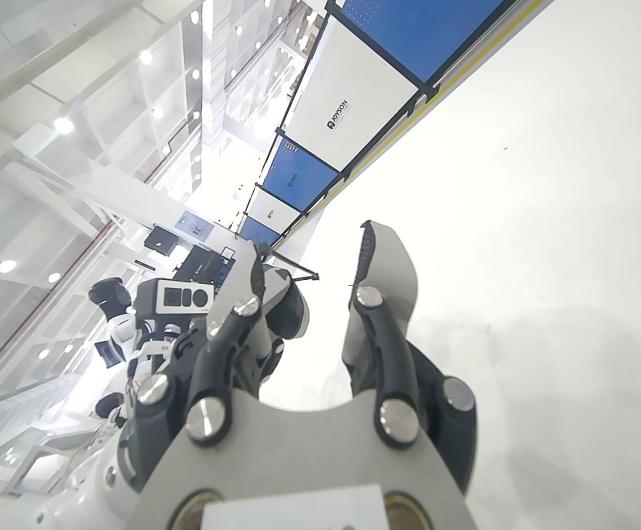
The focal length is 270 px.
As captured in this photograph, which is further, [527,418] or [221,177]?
[221,177]

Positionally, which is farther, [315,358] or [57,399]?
[57,399]

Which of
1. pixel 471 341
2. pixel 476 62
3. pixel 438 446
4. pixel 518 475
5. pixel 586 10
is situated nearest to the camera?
pixel 438 446

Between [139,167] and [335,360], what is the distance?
20.211 feet

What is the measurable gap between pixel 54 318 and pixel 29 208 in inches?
88.44

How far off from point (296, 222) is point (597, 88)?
3923mm

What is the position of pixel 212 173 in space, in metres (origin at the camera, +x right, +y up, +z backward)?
(-2.582, 2.236, -5.844)

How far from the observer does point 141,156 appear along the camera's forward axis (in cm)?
471.8

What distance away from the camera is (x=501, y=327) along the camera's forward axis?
0.557 ft

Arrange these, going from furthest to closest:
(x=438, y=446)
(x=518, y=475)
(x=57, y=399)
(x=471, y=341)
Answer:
(x=57, y=399)
(x=471, y=341)
(x=518, y=475)
(x=438, y=446)

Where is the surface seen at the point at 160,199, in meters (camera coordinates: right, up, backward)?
(-2.790, 1.148, -4.199)

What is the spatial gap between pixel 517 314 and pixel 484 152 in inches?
7.14

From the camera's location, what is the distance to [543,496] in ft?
0.39

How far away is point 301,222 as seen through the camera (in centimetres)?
393.8

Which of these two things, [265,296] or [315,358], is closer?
[265,296]

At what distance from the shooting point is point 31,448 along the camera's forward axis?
358.9 centimetres

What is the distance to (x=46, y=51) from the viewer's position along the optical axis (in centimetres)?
297.7

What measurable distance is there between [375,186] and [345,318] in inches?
10.66

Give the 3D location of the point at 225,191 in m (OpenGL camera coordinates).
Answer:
(-2.169, 1.689, -5.605)

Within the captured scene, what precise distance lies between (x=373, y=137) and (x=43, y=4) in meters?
4.53

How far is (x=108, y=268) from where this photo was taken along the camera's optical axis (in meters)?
5.09

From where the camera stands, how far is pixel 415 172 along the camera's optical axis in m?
0.37

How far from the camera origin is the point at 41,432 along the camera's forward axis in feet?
13.46
